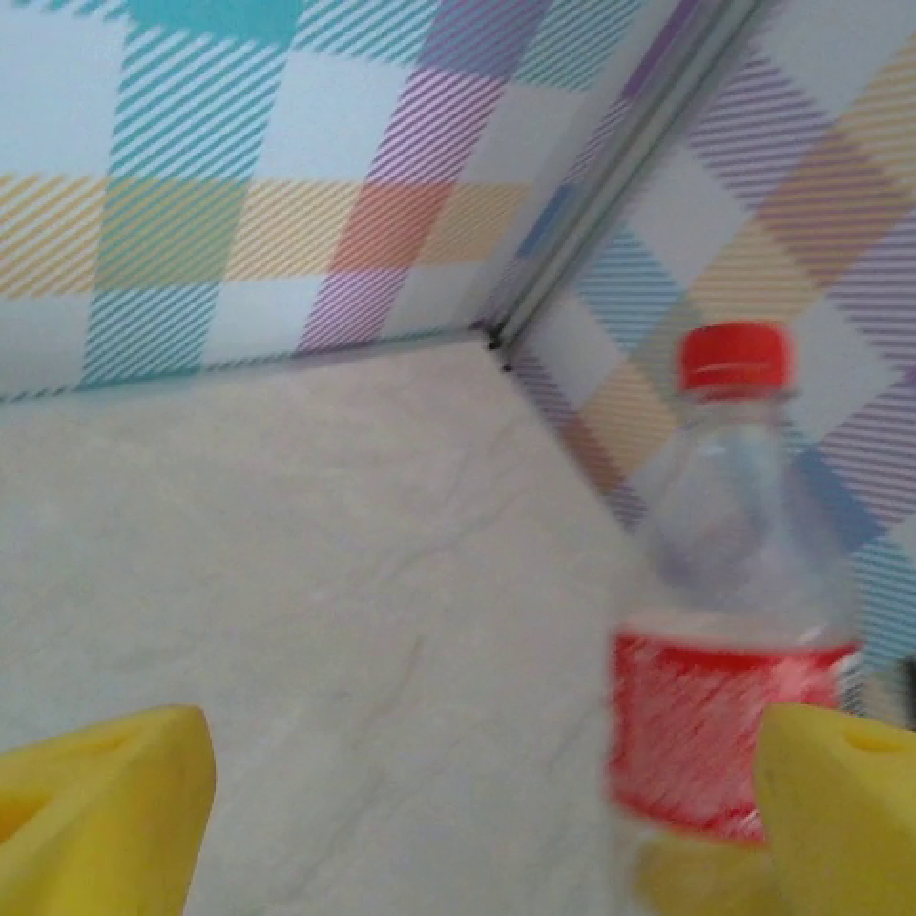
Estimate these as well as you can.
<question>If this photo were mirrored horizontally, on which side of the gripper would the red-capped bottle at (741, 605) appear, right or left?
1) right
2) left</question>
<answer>2</answer>
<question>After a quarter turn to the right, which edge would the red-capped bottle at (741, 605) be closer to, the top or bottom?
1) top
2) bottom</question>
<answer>2</answer>
